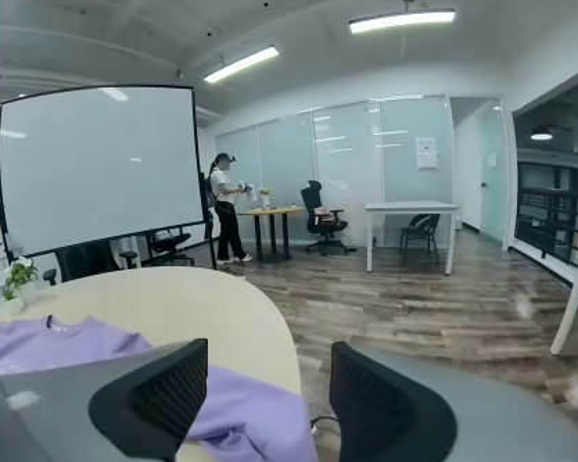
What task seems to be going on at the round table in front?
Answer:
handling or folding a shirt
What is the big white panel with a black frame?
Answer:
a whiteboard
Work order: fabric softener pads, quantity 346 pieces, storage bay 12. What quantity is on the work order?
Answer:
The work order lists 346 pieces.
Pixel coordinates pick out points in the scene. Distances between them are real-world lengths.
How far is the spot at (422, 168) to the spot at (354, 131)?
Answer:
1.19 metres
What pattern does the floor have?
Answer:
wood-look planks
